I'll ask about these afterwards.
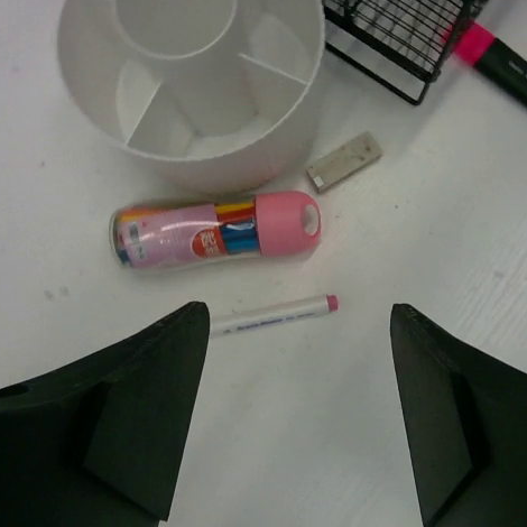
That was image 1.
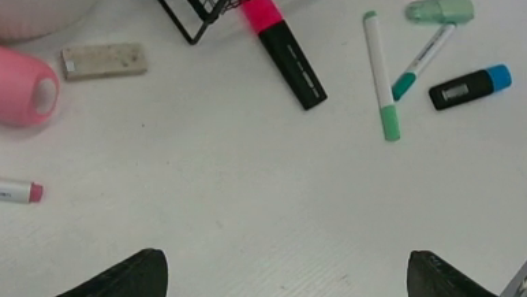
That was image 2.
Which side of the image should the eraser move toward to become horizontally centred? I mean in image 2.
right
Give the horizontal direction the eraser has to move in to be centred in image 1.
left
